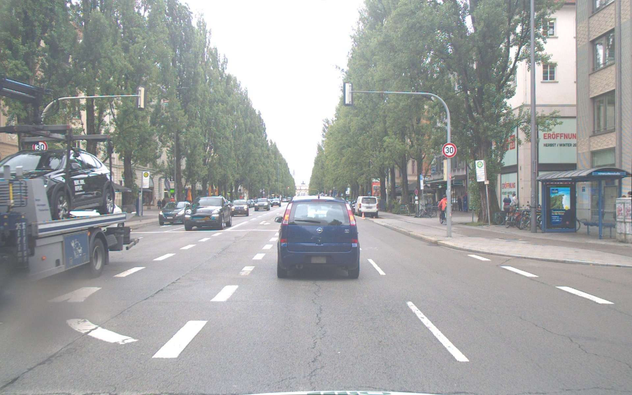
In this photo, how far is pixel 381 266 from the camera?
1266cm

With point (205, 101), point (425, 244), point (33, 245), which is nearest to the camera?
point (33, 245)

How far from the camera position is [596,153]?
32550mm

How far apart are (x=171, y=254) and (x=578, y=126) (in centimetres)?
2866

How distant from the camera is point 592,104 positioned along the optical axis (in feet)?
107

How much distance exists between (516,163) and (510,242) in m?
26.6

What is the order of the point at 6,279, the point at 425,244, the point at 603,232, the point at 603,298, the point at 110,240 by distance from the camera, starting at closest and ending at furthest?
the point at 6,279 < the point at 603,298 < the point at 110,240 < the point at 425,244 < the point at 603,232

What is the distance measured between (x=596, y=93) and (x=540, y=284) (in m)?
26.3

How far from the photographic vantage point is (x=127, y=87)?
47.6m

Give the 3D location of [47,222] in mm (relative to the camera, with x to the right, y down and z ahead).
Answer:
(-4491, 445, 8739)

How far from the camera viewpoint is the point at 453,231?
25.7 meters

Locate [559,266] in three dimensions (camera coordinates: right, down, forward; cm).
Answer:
(585, 169, 1304)

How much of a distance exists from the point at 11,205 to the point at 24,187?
0.44m

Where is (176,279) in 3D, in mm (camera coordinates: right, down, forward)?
(-2908, 1633, 10677)

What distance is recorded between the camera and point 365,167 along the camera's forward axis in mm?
73062

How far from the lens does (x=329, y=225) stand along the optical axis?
9916mm

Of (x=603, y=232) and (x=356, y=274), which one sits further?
(x=603, y=232)

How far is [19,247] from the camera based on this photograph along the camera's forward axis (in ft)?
28.7

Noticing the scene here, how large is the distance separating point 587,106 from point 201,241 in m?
25.7

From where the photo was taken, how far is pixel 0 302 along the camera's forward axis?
735 cm

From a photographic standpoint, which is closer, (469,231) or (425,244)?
(425,244)

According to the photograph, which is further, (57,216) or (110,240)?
(110,240)

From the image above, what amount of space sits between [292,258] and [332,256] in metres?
0.77
